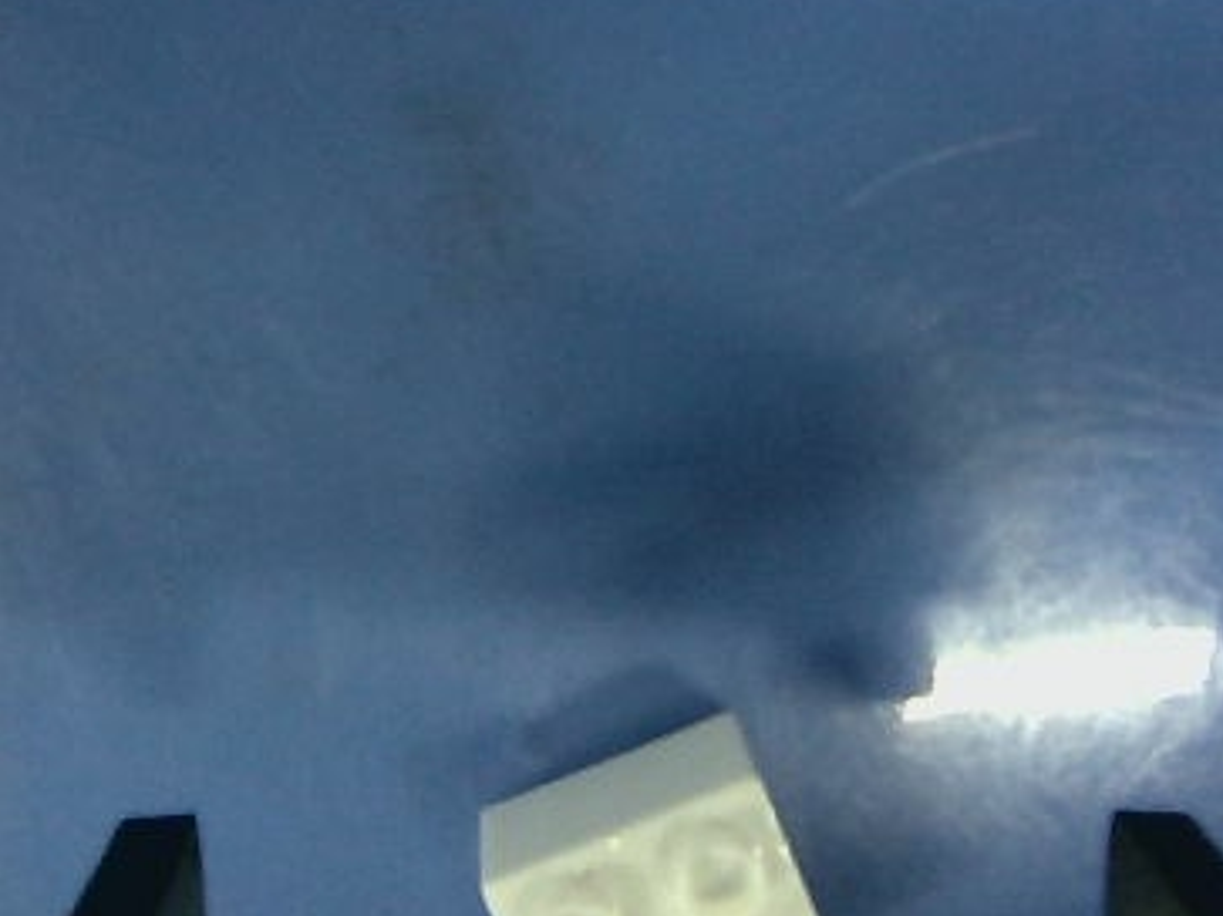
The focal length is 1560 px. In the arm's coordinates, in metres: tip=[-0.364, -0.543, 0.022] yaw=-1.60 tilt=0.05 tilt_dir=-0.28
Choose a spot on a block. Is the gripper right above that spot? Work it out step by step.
Block: at (641, 884)
Where the gripper would land: (658, 823)
Offset right in the image ≈ -0.002 m
Offset up in the image ≈ -0.006 m
Image right, in the arm's axes = (cos(yaw), sin(yaw)) = (cos(-1.60), sin(-1.60)) = (-0.029, -1.000)
Image up, in the arm's axes = (-sin(yaw), cos(yaw)) = (1.000, -0.029)
Move = offset right × image right + offset up × image up = -0.002 × (-0.029, -1.000) + (-0.006) × (1.000, -0.029) = (-0.006, 0.002) m
Target = tip + move = (-0.364, -0.543) + (-0.006, 0.002) = (-0.370, -0.541) m
Distance to move = √((-0.006)² + 0.002²) = 0.006 m
Lined up (within 0.02 m)? 0.006 < 0.02, so yes
